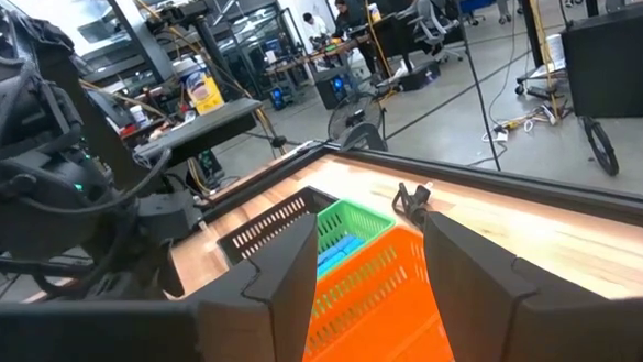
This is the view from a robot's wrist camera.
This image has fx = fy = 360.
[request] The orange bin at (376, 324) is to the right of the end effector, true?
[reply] Yes
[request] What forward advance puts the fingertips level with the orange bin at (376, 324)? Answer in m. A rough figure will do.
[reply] Approximately 0.15 m
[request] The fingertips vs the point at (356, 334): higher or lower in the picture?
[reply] Higher
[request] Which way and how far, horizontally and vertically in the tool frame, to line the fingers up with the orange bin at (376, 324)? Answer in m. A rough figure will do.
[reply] Right 0.02 m, down 0.19 m
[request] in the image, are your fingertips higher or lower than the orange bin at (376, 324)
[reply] Higher
